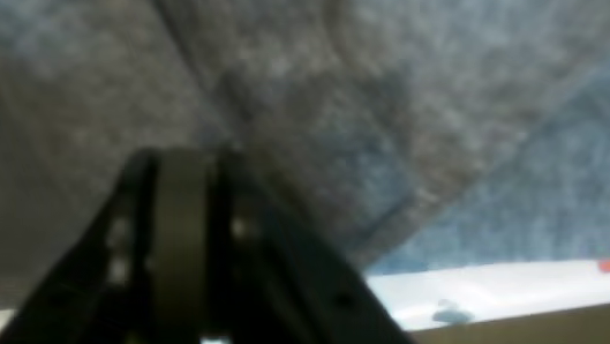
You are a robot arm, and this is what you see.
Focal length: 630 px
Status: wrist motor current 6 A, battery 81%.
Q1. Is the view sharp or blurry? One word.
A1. Blurry

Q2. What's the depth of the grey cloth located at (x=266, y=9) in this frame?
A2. Approximately 14.1 cm.

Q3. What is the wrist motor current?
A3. The wrist motor current is 6 A.

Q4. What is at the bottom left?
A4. It looks like the dark jaws of a gripper.

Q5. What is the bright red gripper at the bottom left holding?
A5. The gripper is black, not red.

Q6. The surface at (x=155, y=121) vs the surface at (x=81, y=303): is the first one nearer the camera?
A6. No.

